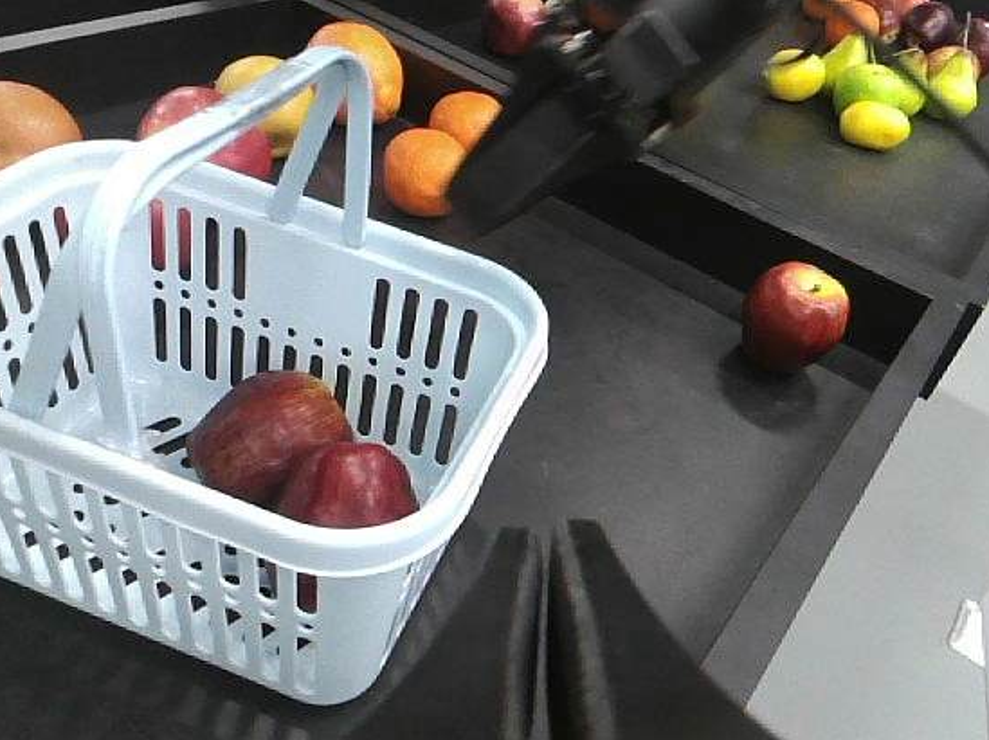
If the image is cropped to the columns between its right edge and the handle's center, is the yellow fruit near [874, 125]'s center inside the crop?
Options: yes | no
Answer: yes
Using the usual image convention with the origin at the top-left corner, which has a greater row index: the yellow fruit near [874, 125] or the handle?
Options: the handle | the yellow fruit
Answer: the handle
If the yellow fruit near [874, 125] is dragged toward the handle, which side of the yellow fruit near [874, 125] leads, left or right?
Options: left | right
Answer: left
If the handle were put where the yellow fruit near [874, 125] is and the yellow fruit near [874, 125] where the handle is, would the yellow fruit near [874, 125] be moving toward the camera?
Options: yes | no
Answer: yes
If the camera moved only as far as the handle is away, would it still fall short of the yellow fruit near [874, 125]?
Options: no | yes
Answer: yes
